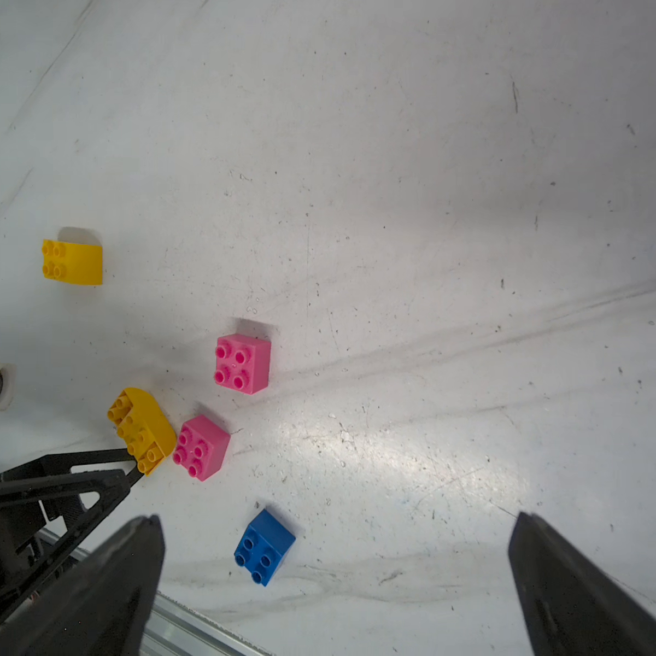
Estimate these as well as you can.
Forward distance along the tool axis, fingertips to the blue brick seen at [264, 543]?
4.1 inches

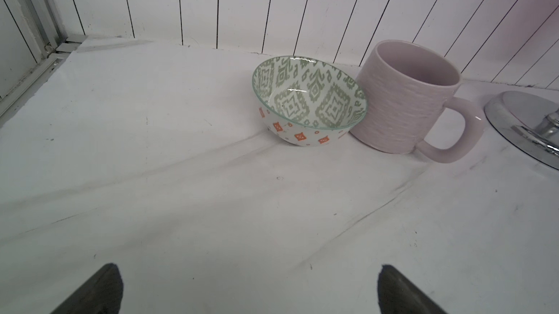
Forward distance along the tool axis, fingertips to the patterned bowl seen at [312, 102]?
7.9 inches

